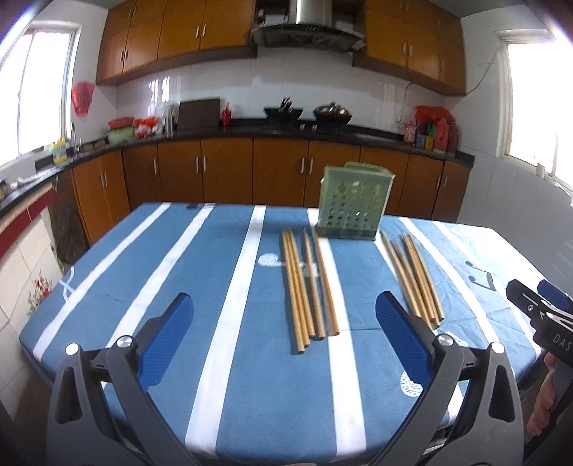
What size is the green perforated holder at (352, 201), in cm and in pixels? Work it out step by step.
True size: about 15.9 cm
Edges: (350, 239), (360, 162)
Apparent size = sqrt((360 - 350)^2 + (239 - 162)^2) = 78 px
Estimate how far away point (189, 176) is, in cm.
152.2
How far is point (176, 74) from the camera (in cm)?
156.6
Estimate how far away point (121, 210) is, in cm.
151.3
